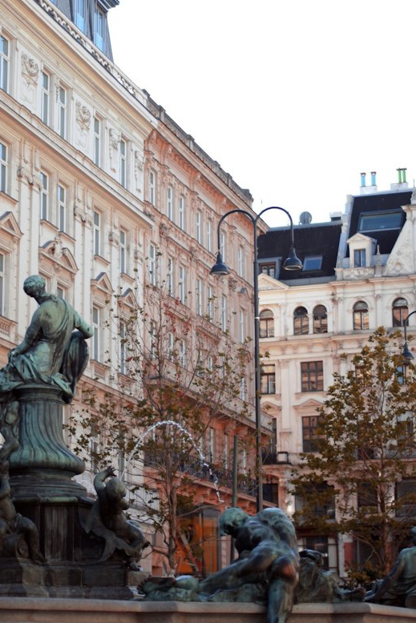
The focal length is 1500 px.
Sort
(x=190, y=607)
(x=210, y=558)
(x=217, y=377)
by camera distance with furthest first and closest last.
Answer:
(x=210, y=558) > (x=217, y=377) > (x=190, y=607)

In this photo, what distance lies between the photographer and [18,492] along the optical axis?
14.2 meters

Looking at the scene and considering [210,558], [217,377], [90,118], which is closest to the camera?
[217,377]

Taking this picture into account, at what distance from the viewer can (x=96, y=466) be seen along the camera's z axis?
37.5 meters

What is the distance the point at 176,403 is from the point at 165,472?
2164 mm

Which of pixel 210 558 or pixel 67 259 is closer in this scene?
pixel 67 259

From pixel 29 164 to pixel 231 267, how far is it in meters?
22.3

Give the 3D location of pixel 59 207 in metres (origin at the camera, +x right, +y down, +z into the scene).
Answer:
(-4.50, -3.15, 45.21)

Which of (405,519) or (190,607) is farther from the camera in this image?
(405,519)

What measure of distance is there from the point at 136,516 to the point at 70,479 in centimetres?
3234

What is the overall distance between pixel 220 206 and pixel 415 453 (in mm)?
15913

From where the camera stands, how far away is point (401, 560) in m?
17.9

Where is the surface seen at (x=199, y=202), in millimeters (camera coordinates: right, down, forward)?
(-354, -4410, 60194)

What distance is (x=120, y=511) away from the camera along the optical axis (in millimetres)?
14366

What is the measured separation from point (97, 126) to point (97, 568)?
35472 mm

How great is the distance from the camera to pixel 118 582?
1409 cm

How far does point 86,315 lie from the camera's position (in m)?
45.9

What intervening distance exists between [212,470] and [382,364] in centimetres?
611

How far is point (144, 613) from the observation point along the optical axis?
39.7 feet

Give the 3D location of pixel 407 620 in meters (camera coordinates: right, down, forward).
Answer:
(2.01, 3.11, 15.39)

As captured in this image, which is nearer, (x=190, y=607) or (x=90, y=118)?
(x=190, y=607)

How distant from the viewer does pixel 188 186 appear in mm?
58775

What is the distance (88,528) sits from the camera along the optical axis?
14.2m
